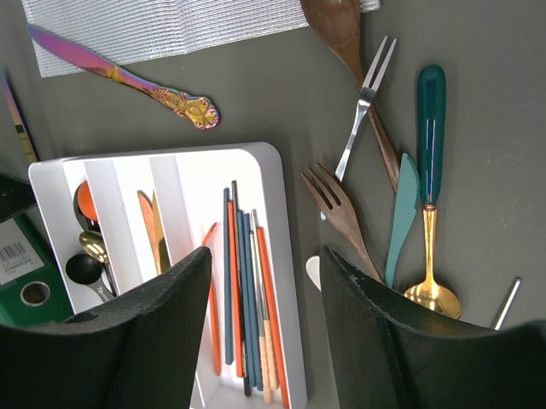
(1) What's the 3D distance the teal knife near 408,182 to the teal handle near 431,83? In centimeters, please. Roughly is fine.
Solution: Approximately 6 centimetres
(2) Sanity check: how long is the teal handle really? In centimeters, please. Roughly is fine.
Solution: Approximately 8 centimetres
